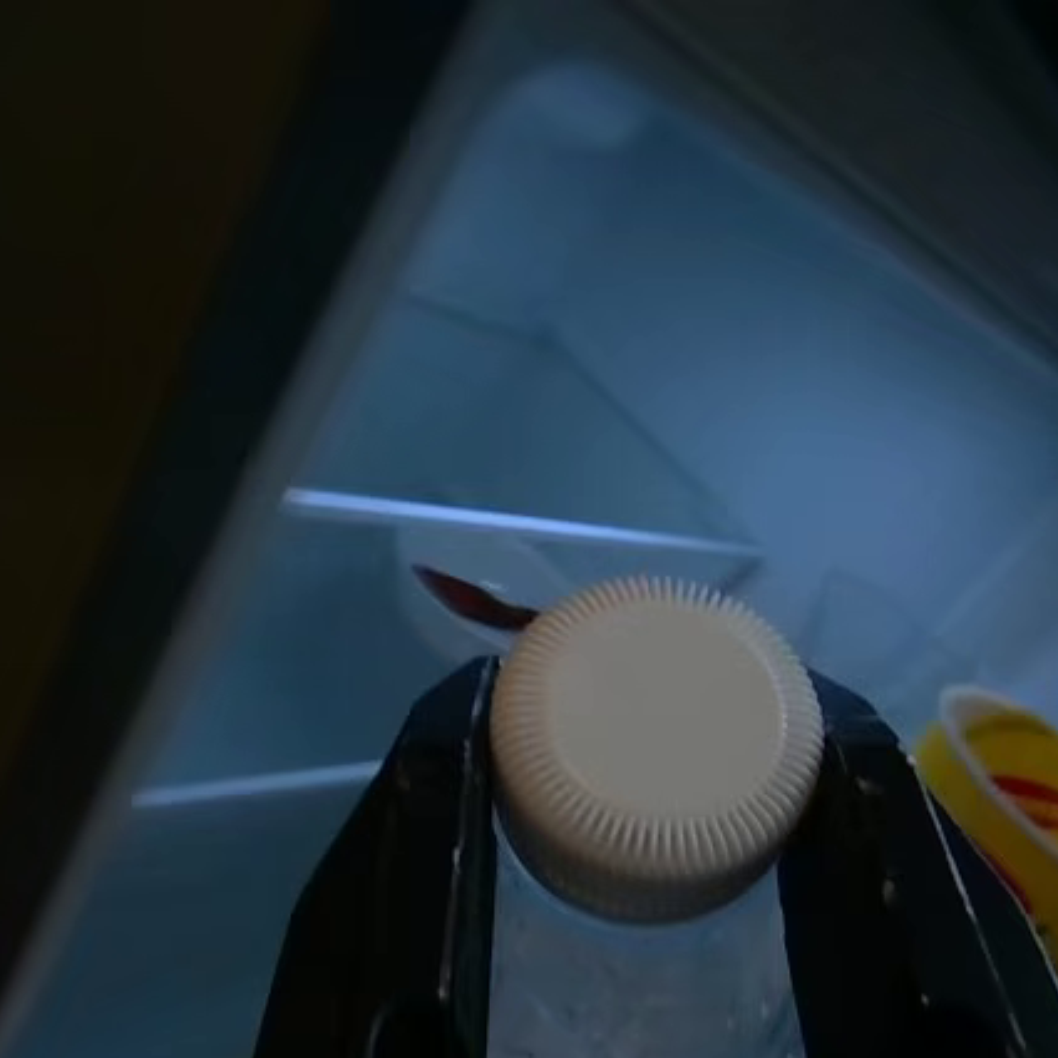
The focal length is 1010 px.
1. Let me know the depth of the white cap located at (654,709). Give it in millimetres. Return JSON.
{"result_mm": 88}
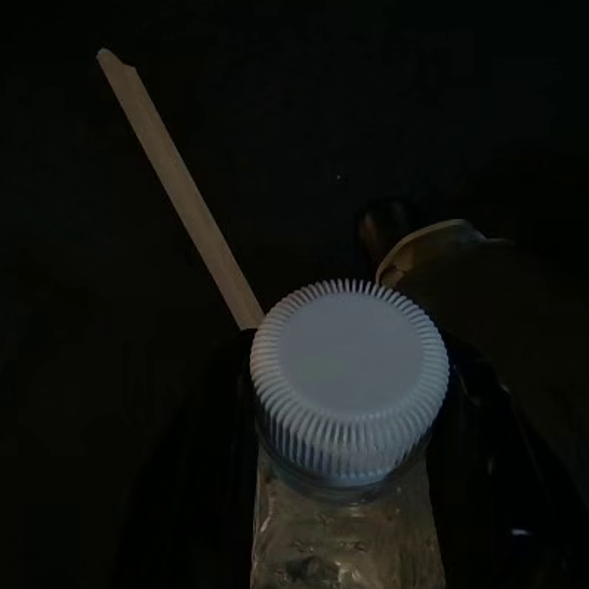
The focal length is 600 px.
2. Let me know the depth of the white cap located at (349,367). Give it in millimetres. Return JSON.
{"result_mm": 80}
